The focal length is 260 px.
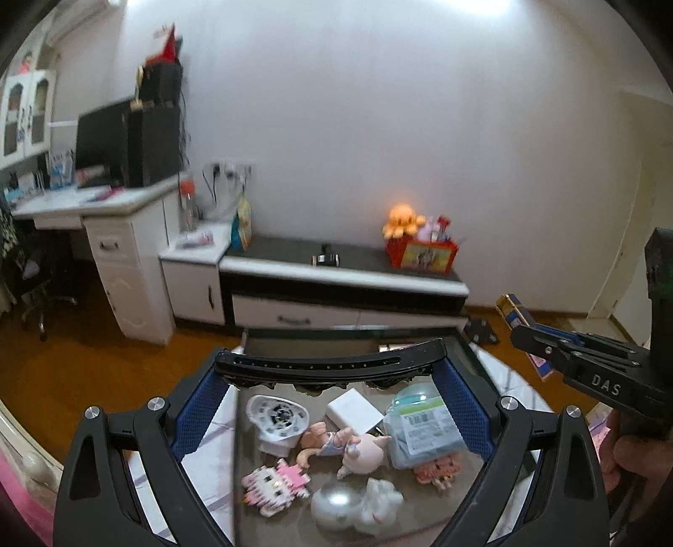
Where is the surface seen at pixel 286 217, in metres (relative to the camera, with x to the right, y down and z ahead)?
(-0.230, -0.312, 1.319)

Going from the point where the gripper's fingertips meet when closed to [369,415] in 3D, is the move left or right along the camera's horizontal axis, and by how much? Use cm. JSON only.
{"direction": "right", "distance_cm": 4.0}

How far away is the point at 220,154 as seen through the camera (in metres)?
1.126

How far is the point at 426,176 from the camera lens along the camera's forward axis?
1223 mm

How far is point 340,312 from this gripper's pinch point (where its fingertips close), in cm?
103.3

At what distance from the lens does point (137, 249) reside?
80.8cm

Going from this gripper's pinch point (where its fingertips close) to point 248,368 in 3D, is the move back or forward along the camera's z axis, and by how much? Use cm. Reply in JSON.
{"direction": "back", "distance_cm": 4.1}

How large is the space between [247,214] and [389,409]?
1149 mm

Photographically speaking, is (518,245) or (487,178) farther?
(518,245)

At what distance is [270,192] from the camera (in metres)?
1.246

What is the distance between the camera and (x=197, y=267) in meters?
1.017

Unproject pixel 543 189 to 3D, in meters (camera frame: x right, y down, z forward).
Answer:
(1.415, -0.581, 1.213)

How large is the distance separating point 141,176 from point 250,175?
1.815 feet

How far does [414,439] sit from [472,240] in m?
1.513

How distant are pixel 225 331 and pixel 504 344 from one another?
1.733 meters

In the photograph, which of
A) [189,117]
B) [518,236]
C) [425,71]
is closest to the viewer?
[425,71]

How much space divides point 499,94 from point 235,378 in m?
1.673

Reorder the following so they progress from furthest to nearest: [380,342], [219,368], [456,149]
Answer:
[456,149] > [380,342] > [219,368]

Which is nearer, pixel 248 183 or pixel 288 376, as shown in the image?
pixel 288 376

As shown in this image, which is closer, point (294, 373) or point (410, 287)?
point (294, 373)

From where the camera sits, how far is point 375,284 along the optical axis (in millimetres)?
1095

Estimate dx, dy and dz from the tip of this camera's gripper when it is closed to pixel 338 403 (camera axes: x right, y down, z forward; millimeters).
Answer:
(9, 94, 113)

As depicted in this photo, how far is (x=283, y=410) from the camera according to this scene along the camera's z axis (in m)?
0.205

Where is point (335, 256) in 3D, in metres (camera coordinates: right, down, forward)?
(0.021, -0.093, 1.172)

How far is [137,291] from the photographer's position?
90.2cm

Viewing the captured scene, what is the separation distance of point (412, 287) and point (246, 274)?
0.727 metres

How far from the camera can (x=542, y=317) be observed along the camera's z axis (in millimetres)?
1765
